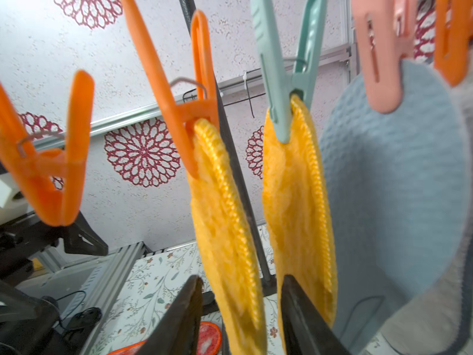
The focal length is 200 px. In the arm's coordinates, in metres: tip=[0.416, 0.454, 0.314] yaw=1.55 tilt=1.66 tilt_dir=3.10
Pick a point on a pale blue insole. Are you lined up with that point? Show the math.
Pale blue insole: at (389, 185)
Going straight down, the gripper lands at: (242, 287)
Offset right in the image ≈ 0.084 m
Offset up in the image ≈ 0.027 m
Image right, in the arm's axes = (cos(yaw), sin(yaw)) = (cos(1.55), sin(1.55)) = (0.021, 1.000)
Image up, in the arm's axes = (-sin(yaw), cos(yaw)) = (-1.000, 0.021)
Move = offset right × image right + offset up × image up = 0.084 × (0.021, 1.000) + 0.027 × (-1.000, 0.021) = (-0.025, 0.085) m
Goal = tip + move = (0.416, 0.454) + (-0.025, 0.085) = (0.391, 0.539) m
Distance to move = √((-0.025)² + 0.085²) = 0.089 m
Lined up (within 0.02 m)? 0.089 ≥ 0.02, so no
